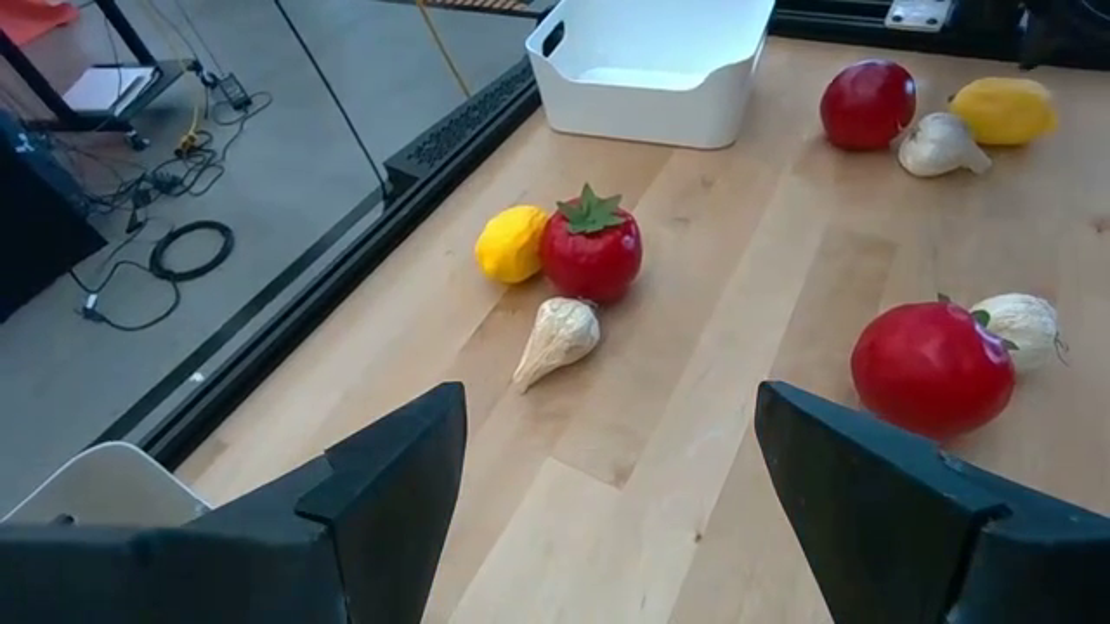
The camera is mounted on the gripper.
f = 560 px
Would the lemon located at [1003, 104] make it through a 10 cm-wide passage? yep
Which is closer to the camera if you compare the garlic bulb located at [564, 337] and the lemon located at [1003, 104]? garlic bulb
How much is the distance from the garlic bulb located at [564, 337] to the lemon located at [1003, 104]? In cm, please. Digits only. 38.4
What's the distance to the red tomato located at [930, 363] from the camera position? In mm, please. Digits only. 265
